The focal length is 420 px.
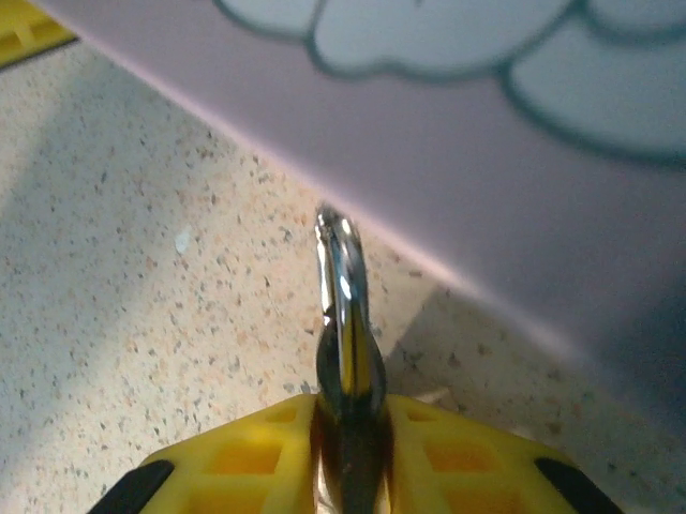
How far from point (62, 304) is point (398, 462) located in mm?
175

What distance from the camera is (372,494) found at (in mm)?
84

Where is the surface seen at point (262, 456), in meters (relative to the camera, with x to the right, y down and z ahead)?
(-0.014, 0.034, 0.073)

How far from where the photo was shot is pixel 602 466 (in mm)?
80

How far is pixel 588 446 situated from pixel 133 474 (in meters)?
0.082

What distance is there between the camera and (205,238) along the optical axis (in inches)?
5.67

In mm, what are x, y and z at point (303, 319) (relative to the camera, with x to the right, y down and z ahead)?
(-12, 17, 119)

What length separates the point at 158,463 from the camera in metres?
0.064

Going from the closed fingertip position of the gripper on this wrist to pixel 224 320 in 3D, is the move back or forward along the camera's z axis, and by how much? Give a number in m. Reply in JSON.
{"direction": "forward", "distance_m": 0.041}

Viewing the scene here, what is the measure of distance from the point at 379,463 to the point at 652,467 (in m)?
0.050

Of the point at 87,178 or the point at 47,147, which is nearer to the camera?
the point at 87,178

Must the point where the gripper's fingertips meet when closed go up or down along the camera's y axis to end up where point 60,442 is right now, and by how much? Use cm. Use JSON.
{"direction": "down", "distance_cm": 3.9}

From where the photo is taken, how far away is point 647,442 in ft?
0.253

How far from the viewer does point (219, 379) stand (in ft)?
0.430

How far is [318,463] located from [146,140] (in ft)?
0.468

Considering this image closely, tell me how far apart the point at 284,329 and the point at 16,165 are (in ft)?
0.674

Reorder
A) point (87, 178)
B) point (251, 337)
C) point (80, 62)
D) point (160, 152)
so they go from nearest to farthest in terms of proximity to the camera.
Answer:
point (251, 337)
point (160, 152)
point (87, 178)
point (80, 62)

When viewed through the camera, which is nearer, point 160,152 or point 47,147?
point 160,152

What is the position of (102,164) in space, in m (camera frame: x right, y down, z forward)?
(-0.107, -0.043, 0.184)

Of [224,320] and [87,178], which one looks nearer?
[224,320]

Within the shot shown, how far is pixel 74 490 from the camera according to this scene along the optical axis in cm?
15.8

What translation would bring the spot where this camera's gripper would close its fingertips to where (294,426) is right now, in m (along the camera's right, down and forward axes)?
(-0.010, -0.005, -0.018)

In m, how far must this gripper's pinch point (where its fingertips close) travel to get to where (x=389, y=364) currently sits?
0.017

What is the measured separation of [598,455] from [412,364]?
41 mm

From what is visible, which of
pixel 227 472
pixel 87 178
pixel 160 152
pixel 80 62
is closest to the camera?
pixel 227 472

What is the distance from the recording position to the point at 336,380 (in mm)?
78

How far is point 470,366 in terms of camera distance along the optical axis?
9.5 centimetres
